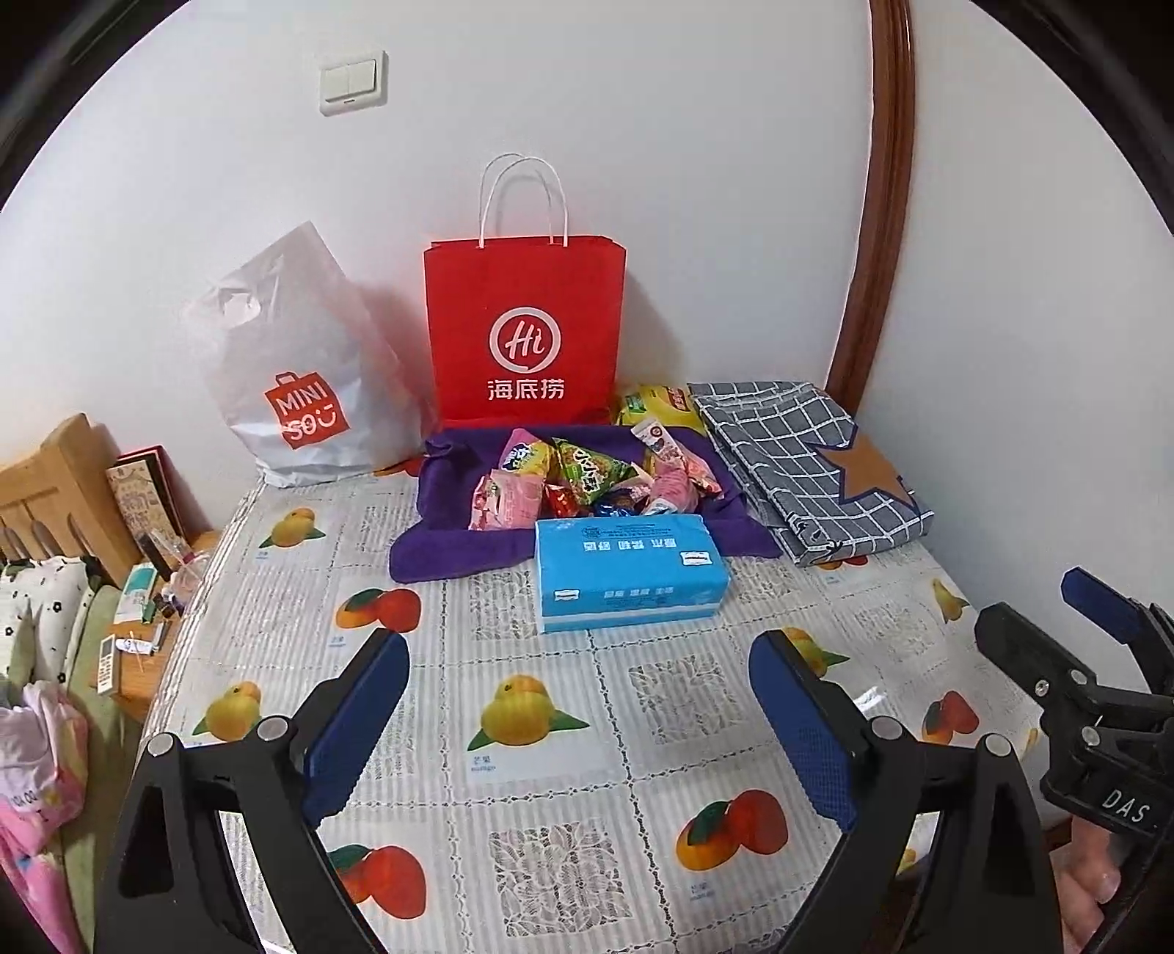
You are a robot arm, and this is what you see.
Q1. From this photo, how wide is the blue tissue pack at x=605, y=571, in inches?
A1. 3.7 inches

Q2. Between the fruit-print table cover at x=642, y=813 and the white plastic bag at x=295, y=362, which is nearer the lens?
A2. the fruit-print table cover

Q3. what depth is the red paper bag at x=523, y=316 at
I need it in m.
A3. 0.487 metres

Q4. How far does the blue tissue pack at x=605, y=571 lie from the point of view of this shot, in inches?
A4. 13.8 inches

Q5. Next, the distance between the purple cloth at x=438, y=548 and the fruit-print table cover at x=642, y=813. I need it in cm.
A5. 28.3 centimetres

